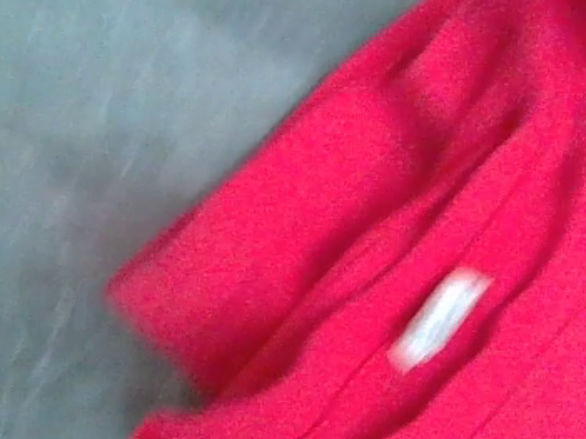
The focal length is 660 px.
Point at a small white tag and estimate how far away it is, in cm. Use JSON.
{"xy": [461, 287], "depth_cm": 18.1}
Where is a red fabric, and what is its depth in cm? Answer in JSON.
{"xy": [566, 129], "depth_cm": 18.7}
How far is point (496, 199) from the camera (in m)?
0.184
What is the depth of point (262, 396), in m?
0.165
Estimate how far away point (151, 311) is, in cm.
17.4
